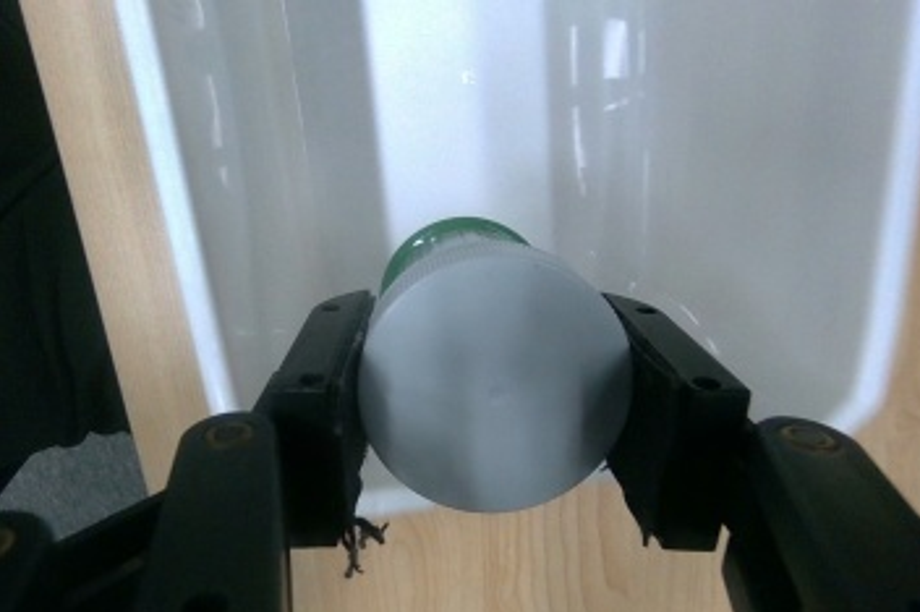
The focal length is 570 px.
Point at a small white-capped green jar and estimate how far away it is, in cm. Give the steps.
Position in the image: (492, 391)
Endpoints: (369, 334), (625, 409)
Size in the image = √((625 − 369)² + (409 − 334)²) = 267 px
Physical size ≈ 4.1 cm
Depth = focal length × physical size / size in the image = 570 × 4.1 / 267 = 8.8 cm
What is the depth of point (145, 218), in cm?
25.2
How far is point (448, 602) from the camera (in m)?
0.324
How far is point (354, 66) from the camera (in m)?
0.239
